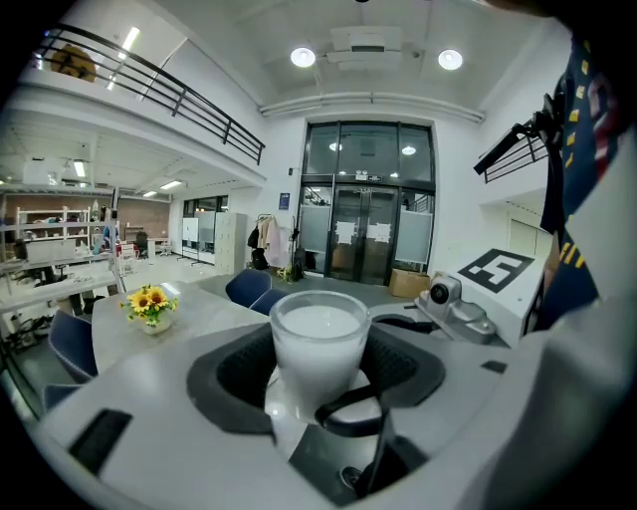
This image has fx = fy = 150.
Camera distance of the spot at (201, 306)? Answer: The spot at (201, 306) sits 0.64 m from the camera.
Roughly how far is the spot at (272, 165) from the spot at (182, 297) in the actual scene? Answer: The Euclidean distance from the spot at (272, 165) to the spot at (182, 297) measures 4.20 m.
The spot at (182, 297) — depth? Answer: Looking through the camera, the spot at (182, 297) is about 0.67 m away.
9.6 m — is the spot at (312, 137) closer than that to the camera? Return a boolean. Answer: true
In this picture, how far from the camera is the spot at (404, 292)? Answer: Seen from the camera, the spot at (404, 292) lies at a depth of 3.00 m.
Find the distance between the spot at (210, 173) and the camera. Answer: Seen from the camera, the spot at (210, 173) lies at a depth of 3.11 m.
